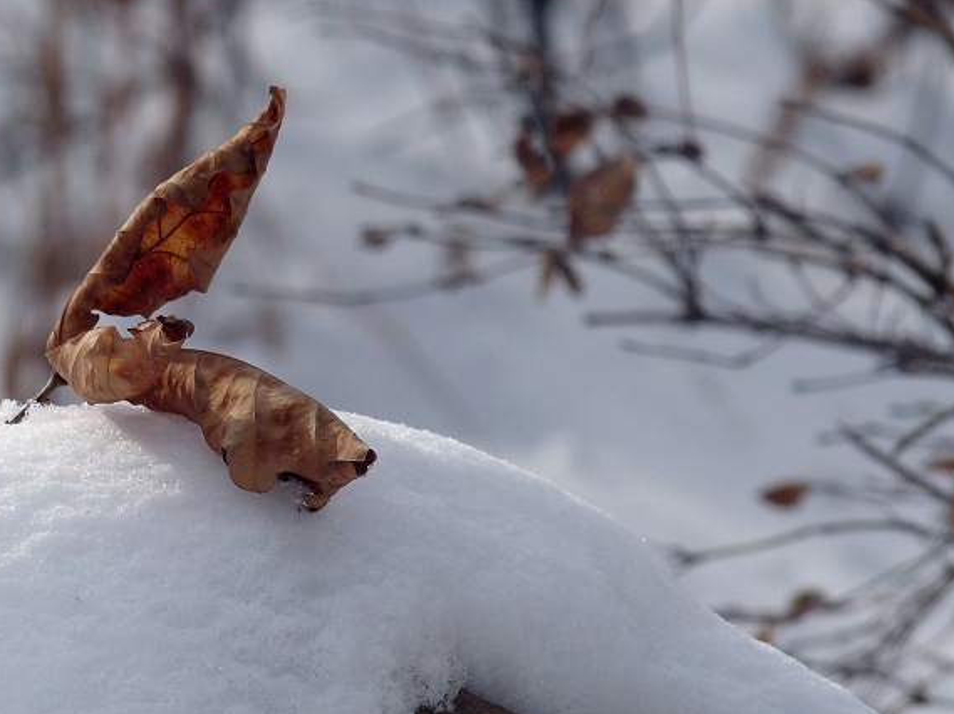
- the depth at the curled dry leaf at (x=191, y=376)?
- Around 59.4 cm.
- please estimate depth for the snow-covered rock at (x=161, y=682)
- Around 56.5 cm.
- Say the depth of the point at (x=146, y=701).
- Around 56.2 cm.
